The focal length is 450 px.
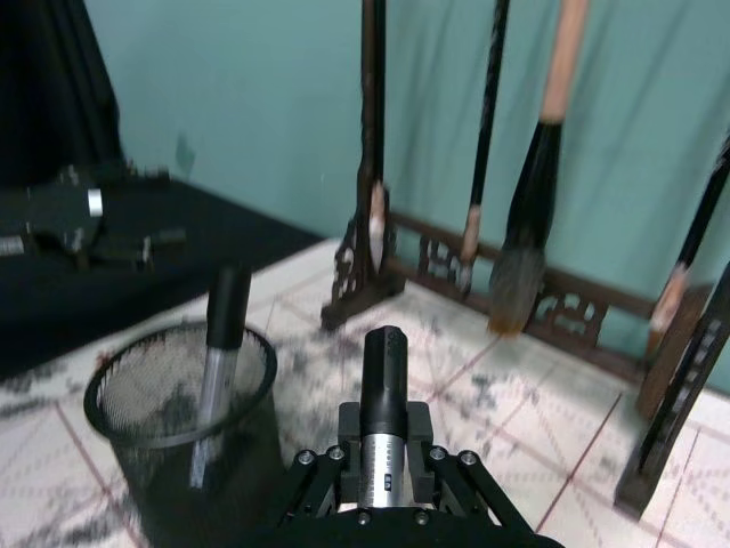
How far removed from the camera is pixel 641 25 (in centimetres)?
30.3

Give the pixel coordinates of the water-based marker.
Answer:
(386, 411)

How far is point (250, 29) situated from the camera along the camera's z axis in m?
0.559

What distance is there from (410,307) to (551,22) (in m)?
0.266

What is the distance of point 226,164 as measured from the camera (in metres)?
0.707

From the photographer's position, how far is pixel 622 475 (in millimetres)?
279

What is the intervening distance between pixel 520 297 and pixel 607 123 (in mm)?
163

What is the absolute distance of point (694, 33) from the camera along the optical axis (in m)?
0.287

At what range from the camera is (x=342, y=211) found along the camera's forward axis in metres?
0.568

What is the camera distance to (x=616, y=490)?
0.887 feet

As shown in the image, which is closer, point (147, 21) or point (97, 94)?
point (147, 21)

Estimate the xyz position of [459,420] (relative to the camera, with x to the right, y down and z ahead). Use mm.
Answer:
(69, 104, 319)

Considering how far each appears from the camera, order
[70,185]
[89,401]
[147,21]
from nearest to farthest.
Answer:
[89,401] → [70,185] → [147,21]

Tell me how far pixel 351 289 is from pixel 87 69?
0.763 meters

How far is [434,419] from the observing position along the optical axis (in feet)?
1.050

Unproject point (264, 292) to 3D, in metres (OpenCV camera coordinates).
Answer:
(-0.104, 0.020, 0.476)

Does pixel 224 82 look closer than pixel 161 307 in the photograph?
No

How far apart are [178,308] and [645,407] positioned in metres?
0.400
